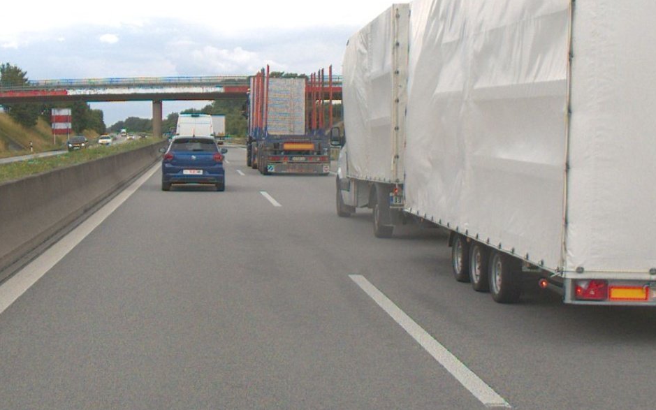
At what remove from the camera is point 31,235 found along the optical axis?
47.8 ft

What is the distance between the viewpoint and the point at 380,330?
9.08m

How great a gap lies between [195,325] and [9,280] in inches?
131

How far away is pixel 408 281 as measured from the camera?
1195 cm

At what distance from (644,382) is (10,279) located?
22.6ft

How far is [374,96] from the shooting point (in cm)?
1747

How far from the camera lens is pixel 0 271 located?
11989 mm

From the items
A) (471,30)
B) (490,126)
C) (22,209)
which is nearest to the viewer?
(490,126)

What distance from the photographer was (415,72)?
48.4 ft

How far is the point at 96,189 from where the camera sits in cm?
2449

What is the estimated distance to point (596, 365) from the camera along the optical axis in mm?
7810

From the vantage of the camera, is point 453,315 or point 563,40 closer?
point 563,40

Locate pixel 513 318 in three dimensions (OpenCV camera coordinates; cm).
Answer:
(155, 91, 981)

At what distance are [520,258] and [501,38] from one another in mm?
1891

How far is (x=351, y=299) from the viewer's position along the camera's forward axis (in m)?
10.7

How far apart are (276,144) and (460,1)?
96.5 feet

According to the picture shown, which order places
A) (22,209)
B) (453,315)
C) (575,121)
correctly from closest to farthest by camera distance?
(575,121) < (453,315) < (22,209)

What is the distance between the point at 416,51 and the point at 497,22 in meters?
4.16

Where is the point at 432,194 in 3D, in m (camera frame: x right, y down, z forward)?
(1.16, -0.12, 12.79)

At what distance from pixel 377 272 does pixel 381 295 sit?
1850mm

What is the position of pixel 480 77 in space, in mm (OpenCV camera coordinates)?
(1493, -1192, 11169)

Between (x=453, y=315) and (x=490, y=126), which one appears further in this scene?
(x=490, y=126)
